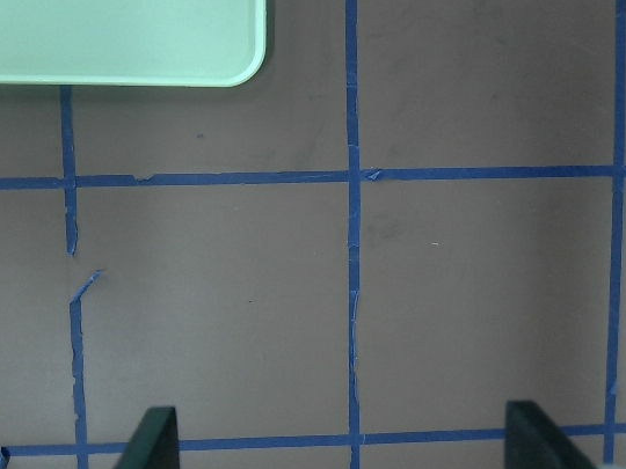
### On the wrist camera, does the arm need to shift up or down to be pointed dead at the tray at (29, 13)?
up

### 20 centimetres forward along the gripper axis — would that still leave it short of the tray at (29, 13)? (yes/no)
yes

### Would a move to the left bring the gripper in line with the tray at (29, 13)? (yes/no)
yes

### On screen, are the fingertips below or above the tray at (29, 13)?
below

